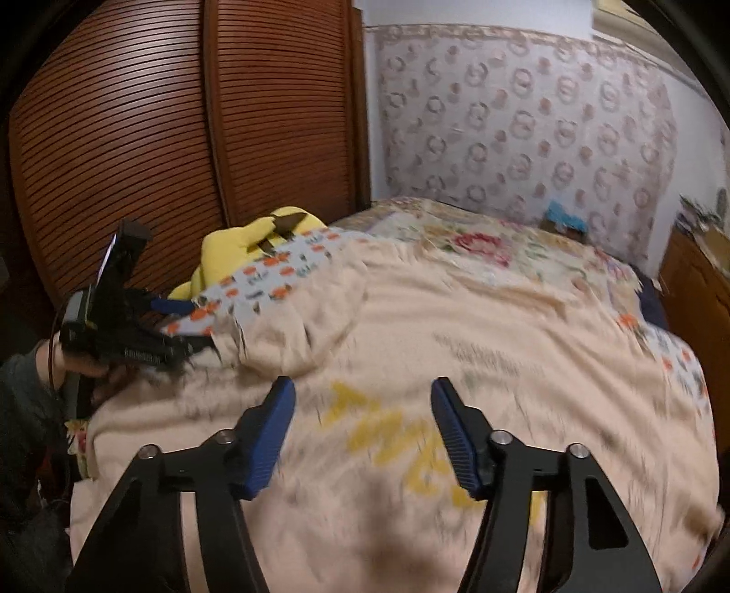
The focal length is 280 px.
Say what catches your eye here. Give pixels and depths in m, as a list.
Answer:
- floral sheet (479, 242): 1.086 m
- T-shirt (456, 329): 0.302 m

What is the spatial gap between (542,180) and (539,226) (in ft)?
1.091

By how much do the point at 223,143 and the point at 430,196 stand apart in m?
1.753

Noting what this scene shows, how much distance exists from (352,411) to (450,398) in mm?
150

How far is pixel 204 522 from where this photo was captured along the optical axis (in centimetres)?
4.4

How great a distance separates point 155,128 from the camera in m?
0.528

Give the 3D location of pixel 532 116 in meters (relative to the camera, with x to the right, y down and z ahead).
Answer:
(1.118, -1.291, 1.293)

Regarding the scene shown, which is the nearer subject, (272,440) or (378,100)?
(272,440)

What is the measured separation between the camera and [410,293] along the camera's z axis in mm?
358

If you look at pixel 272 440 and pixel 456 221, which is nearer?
pixel 272 440

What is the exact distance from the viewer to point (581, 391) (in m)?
0.215

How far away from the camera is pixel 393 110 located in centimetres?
182.1

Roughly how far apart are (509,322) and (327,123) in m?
1.181

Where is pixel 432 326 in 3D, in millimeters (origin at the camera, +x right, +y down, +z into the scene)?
(76, 18, 310)

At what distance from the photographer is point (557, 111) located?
115.6cm

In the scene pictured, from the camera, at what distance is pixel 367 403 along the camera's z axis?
0.789ft

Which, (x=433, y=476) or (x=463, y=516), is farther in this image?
(x=433, y=476)

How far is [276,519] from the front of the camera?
0.160 meters
